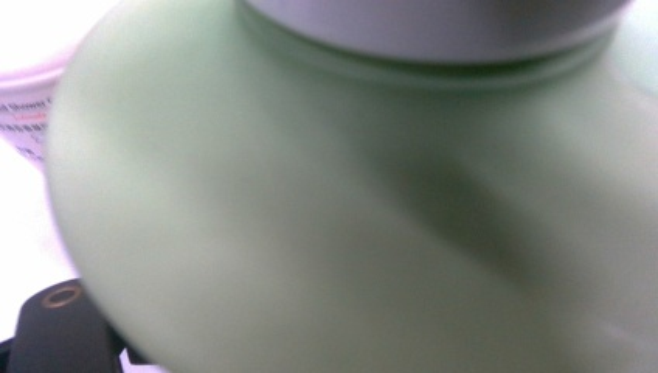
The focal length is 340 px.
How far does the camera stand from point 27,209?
25.1 cm

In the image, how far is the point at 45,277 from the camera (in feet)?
0.733

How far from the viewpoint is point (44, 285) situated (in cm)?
22.0

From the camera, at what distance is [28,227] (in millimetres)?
243

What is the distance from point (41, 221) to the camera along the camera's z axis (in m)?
0.246
